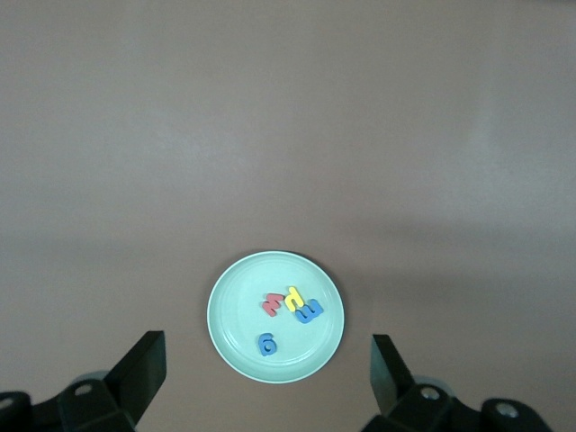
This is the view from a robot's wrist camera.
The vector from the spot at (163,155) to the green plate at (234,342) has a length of 30 cm.
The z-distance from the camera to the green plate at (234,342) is 53 cm.
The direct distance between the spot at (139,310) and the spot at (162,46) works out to 40 cm.
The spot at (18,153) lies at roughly 53 cm from the camera.
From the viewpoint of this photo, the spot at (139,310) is 54 cm away.
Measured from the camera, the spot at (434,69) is 49 cm away.
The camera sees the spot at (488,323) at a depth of 52 cm.
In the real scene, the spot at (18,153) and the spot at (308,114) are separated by 44 cm, point to point.
